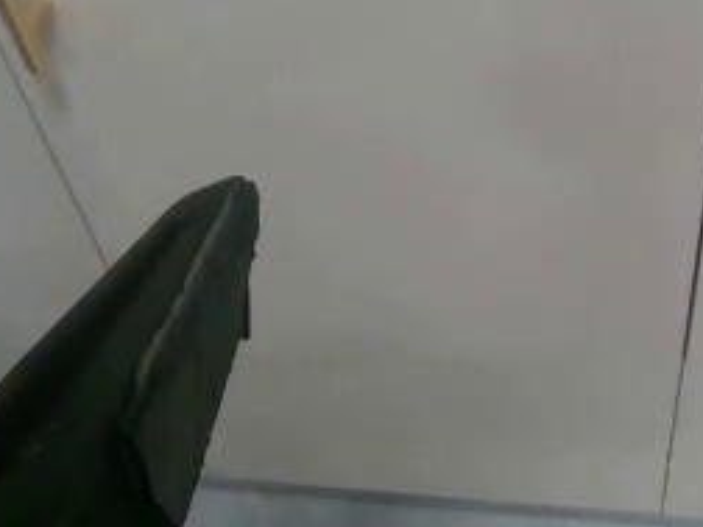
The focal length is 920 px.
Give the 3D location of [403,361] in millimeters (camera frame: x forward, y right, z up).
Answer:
(652, 38, -68)

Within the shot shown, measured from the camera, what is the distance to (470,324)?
0.605 metres

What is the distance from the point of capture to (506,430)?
693 millimetres

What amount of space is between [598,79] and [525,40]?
1.64 inches

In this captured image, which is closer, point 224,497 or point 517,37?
point 517,37

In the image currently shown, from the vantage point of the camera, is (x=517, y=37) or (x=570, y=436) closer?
(x=517, y=37)

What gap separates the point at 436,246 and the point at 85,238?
0.749ft

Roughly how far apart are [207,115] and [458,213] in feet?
0.486

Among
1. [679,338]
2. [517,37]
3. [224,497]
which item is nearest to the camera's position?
[517,37]

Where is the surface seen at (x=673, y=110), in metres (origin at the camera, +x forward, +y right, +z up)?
(0.440, 0.162, 0.078)

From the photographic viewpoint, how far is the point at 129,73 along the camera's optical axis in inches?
20.06

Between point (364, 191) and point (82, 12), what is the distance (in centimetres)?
17.0

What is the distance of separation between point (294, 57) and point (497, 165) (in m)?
0.121

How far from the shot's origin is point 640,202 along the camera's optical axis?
0.490 meters

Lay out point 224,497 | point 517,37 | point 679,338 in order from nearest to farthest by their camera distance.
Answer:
point 517,37
point 679,338
point 224,497

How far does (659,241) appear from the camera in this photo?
1.669ft

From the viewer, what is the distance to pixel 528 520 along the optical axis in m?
0.871

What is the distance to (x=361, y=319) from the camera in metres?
0.629

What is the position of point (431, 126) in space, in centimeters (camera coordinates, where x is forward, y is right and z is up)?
(48.7, 4.3, 7.3)

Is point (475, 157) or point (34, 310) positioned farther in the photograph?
point (34, 310)

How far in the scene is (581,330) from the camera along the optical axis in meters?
0.585

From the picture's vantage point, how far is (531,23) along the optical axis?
0.424 m

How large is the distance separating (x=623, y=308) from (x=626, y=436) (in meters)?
0.151
